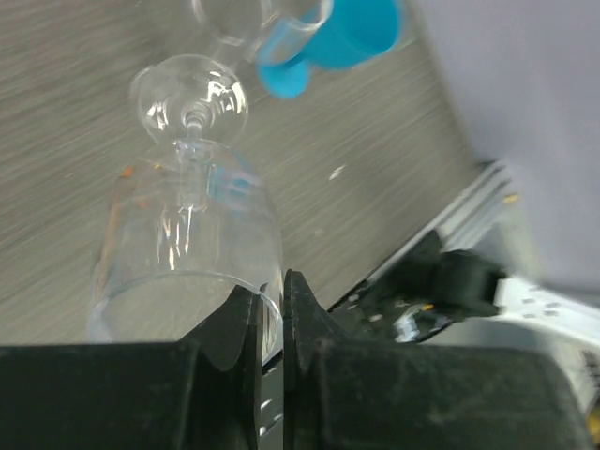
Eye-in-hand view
distance camera the spot at pixel (172, 50)
(in centimetres) Format: JSON
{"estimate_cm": 45.5}
Tell me how far into the scene the spot at pixel (38, 174) sits, measured from the camera. (in centimetres) Format: JSON
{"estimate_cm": 38.1}
How much distance separates the camera from the spot at pixel (468, 91) in centimetres? Format: JSON
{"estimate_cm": 72.3}
